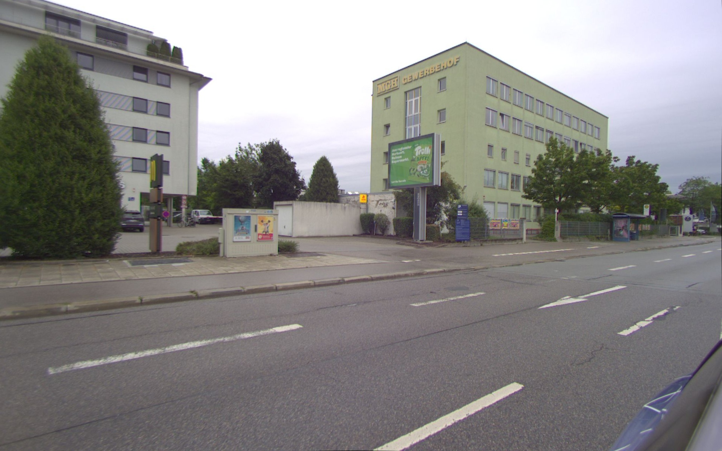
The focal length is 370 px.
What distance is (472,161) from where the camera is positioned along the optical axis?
38542 mm

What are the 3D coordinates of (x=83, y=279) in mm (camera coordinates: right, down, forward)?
(-6062, 1238, 8290)

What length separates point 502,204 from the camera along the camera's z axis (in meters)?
42.3

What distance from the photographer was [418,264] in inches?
521

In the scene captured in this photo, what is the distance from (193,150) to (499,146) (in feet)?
108

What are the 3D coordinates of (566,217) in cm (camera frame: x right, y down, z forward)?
(1716, -26, 3047)

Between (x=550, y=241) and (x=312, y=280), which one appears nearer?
(x=312, y=280)

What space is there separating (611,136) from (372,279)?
227ft

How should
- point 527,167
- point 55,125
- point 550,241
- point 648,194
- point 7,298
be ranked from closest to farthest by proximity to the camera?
1. point 7,298
2. point 55,125
3. point 550,241
4. point 648,194
5. point 527,167

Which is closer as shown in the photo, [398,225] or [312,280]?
[312,280]

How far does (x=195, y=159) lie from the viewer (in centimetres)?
3820

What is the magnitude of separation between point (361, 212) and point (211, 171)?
91.9 ft

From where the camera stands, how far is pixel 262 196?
3540 centimetres

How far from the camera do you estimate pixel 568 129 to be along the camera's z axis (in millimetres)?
52693

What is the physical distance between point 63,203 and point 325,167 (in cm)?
2220

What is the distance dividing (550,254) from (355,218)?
13.6m

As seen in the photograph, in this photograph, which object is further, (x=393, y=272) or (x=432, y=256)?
(x=432, y=256)

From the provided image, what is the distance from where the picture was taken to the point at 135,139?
34.6 meters

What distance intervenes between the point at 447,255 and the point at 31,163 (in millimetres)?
14930

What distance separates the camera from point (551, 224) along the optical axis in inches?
1192

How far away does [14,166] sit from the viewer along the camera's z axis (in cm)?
976

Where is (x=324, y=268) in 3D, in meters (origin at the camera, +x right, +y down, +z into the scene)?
(-0.98, 1.39, 11.41)

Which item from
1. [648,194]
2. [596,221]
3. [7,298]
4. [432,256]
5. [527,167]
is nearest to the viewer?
[7,298]
